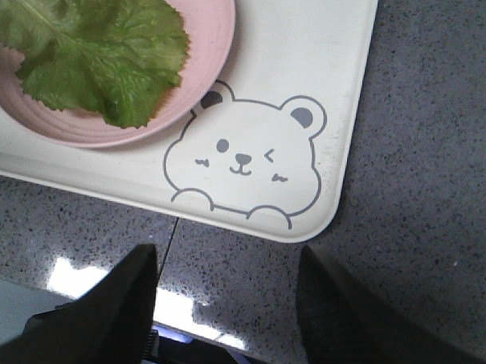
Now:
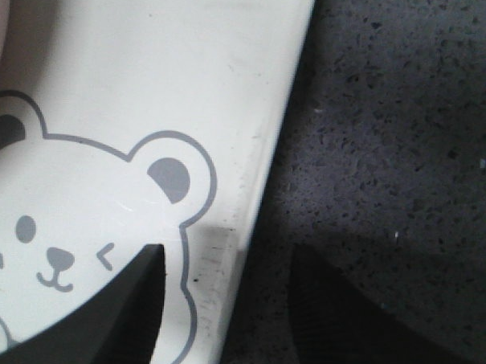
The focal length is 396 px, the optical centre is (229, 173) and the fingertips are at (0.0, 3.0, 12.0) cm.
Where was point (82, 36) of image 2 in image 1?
[254, 55]
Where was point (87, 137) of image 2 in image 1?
[257, 100]
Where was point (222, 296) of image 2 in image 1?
[335, 169]
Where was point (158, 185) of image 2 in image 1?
[296, 120]
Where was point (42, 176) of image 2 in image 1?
[232, 119]
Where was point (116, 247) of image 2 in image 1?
[275, 151]
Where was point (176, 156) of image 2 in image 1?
[305, 106]
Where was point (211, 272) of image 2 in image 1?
[327, 159]
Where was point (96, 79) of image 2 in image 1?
[262, 73]
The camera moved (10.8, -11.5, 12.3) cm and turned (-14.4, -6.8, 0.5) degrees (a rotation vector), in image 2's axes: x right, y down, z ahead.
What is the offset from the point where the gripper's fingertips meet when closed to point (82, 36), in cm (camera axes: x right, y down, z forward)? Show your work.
Match in image 1: (254, 55)
Lens distortion: small
Without the rotation = (254, 55) rotated by (14.4, 6.8, -0.5) degrees = (306, -68)
Shift in x = 306 − 82 = 224 px
Pixels from centre = 306 − 229 = 77 px
Depth = (focal length × move right − pixels from centre × move ahead) / shift = (396 × 10.8 − 77 × 12.3) / 224 = (4276.8 − 947.1) / 224 = 3329.7 / 224 = 14.9 cm
Right of the camera = (x − centre x) × depth / focal length = (82 − 229) × 14.9 / 396 = -5.5 cm
Down from the camera = (y − centre y) × depth / focal length = (36 − 173) × 14.9 / 396 = -5.2 cm
From the fingertips = (right, down, depth) − fingertips = (-5.5, -5.2, 14.9) − (0.0, 3.0, 12.0) = (-5.5, -8.2, 2.9) cm
Would closing now pinch that exact spot? no
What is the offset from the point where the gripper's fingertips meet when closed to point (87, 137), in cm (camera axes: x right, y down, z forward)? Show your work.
Match in image 1: (257, 100)
Lens distortion: small
Without the rotation = (257, 100) rotated by (14.4, 6.8, -0.5) degrees = (308, -13)
Shift in x = 308 − 87 = 221 px
Pixels from centre = 308 − 229 = 79 px
Depth = (focal length × move right − pixels from centre × move ahead) / shift = (396 × 10.8 − 79 × 12.3) / 221 = (4276.8 − 971.7) / 221 = 3305.1 / 221 = 15.0 cm
Right of the camera = (x − centre x) × depth / focal length = (87 − 229) × 15.0 / 396 = -5.4 cm
Down from the camera = (y − centre y) × depth / focal length = (137 − 173) × 15.0 / 396 = -1.4 cm
From the fingertips = (right, down, depth) − fingertips = (-5.4, -1.4, 15.0) − (0.0, 3.0, 12.0) = (-5.4, -4.4, 3.0) cm
Would closing now pinch that exact spot? no
